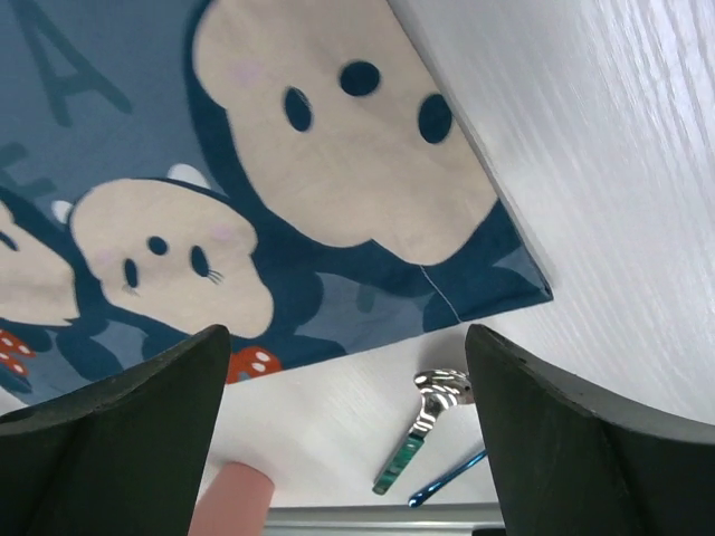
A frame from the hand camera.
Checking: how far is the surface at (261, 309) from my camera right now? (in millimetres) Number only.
275
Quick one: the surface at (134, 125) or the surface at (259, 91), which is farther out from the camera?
surface at (134, 125)
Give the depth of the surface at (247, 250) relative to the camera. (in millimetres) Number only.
246
